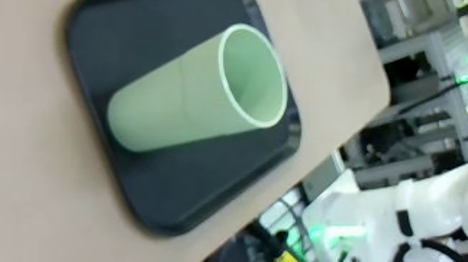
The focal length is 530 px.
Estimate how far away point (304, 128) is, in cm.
77.9
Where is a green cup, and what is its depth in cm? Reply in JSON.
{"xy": [177, 102], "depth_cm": 42.6}
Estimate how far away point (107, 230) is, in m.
0.469
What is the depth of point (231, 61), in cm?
47.3
